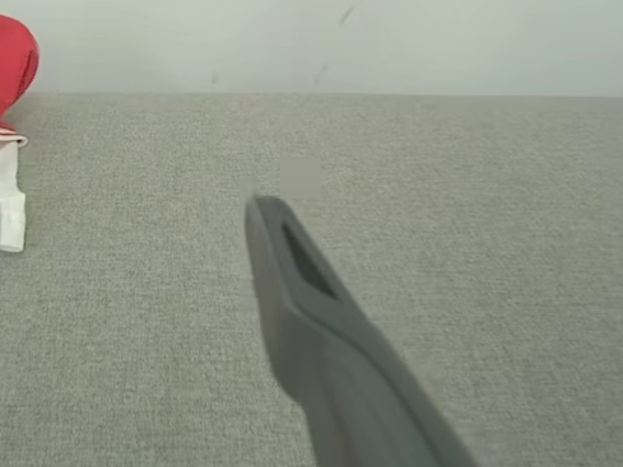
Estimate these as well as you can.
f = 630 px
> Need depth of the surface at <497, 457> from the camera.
24.0 cm.
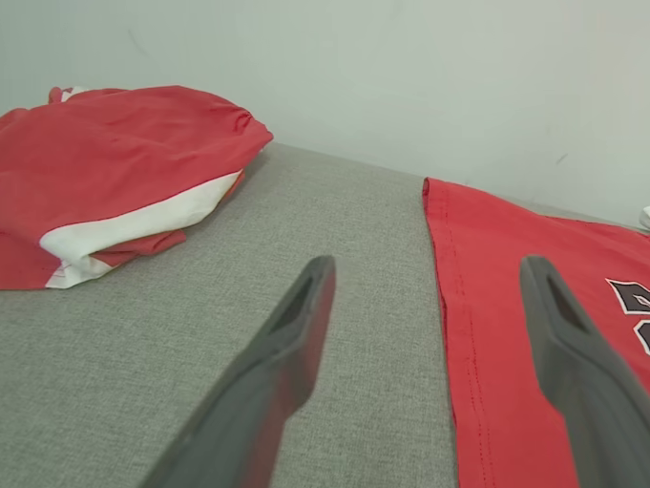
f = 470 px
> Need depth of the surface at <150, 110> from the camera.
36.4 cm.
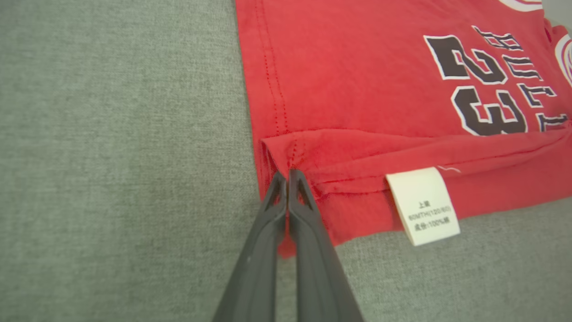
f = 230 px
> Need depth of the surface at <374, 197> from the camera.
11.1 cm.
